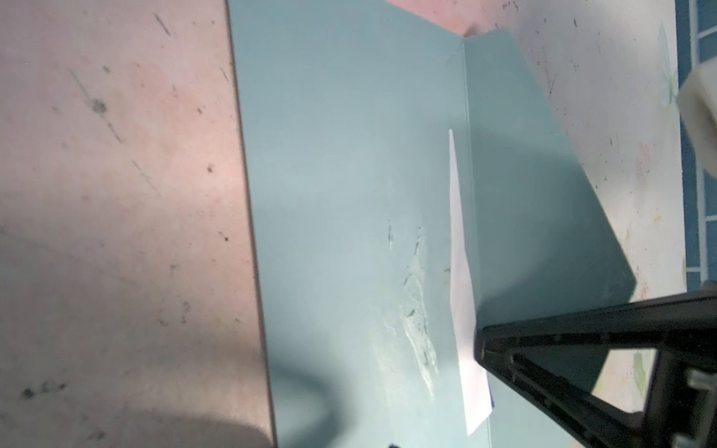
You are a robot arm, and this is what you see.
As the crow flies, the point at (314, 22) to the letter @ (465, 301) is 120 mm.
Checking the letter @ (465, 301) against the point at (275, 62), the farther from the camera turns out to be the letter @ (465, 301).
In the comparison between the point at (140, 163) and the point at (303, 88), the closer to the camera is the point at (140, 163).
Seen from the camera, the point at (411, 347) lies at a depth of 127 mm.
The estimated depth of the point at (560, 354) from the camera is 130 mm.
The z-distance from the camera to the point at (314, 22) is 117 mm.
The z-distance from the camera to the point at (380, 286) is 120 mm.
